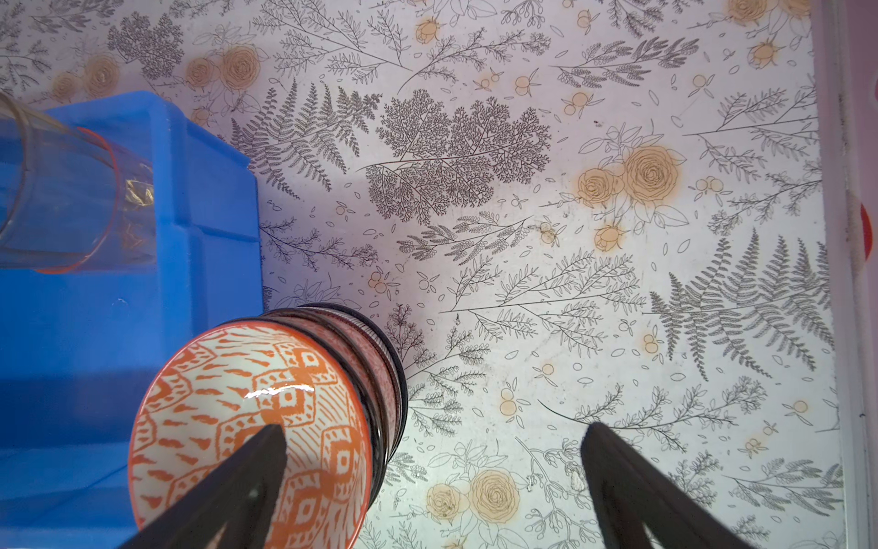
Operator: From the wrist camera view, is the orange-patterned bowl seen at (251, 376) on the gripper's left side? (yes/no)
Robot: yes
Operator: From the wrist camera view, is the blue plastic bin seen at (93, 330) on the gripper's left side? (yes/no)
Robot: yes
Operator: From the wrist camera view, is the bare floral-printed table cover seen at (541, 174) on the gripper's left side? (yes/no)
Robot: no
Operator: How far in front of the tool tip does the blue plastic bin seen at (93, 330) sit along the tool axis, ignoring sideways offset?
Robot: 17.1 cm from the fingertips.
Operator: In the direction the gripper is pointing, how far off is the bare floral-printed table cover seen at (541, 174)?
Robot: The bare floral-printed table cover seen at (541, 174) is 19.3 cm ahead.
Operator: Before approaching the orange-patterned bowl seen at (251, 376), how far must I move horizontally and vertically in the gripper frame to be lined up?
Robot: The alignment correction needed for the orange-patterned bowl seen at (251, 376) in the gripper's frame is 10.6 cm left and 4.8 cm down.
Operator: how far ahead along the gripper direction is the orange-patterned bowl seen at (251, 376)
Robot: 7.5 cm along the approach axis.
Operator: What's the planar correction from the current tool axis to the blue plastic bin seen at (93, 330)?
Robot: The sideways and vertical offset from the gripper's axis to the blue plastic bin seen at (93, 330) is 31.1 cm left and 8.9 cm down.
